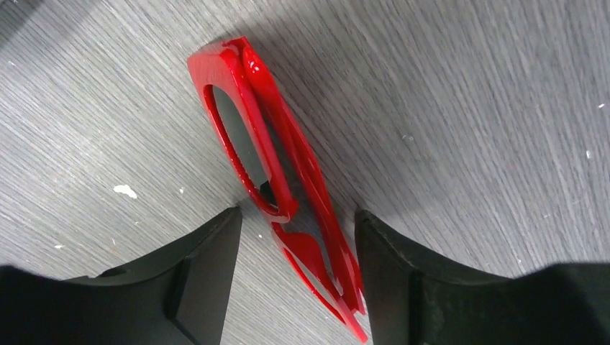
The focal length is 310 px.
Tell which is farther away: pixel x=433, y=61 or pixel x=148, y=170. Pixel x=148, y=170
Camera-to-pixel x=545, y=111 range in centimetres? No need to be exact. 12 cm
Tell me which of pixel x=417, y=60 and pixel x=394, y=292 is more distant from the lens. Pixel x=417, y=60
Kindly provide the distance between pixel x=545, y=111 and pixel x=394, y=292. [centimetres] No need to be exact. 10 cm
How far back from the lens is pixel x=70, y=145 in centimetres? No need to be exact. 13 cm
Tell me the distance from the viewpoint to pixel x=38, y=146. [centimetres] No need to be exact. 13 cm
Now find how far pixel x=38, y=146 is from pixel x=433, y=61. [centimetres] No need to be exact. 17 cm
